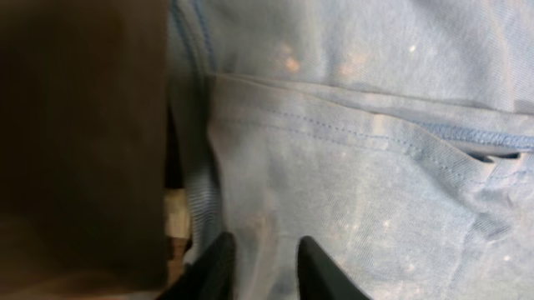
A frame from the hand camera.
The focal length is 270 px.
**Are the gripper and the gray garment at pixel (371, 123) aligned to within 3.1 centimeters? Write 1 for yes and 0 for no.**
0

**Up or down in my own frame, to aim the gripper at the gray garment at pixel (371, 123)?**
up

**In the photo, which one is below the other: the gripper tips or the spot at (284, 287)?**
the spot at (284, 287)

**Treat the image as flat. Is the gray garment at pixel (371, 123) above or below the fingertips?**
above

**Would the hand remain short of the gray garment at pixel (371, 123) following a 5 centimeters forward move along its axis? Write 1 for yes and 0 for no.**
0

